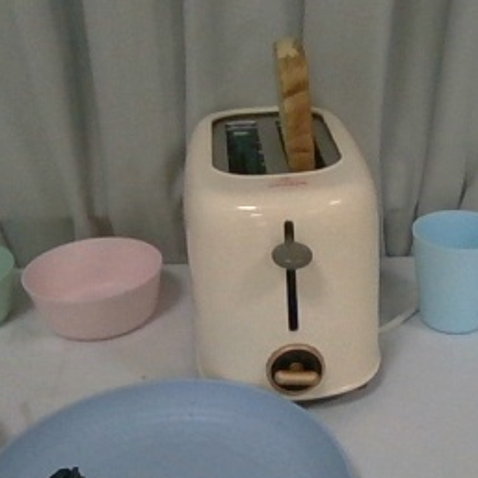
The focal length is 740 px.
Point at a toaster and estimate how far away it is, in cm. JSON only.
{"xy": [283, 242], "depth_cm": 46.4}
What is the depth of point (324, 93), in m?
0.617
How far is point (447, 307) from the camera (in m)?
0.608
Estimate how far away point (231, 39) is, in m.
0.600
